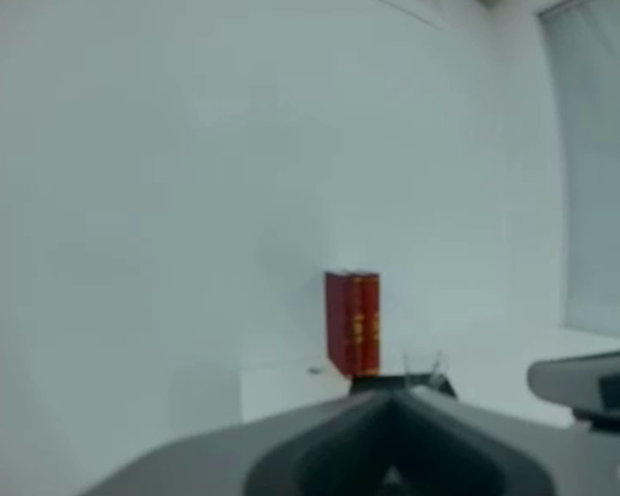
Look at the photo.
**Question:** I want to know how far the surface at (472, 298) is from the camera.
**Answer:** 93.0 cm.

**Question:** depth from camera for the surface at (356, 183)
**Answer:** 80.2 cm.

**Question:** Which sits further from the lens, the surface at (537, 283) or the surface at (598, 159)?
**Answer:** The surface at (537, 283).

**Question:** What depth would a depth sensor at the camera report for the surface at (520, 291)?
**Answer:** 93.7 cm.

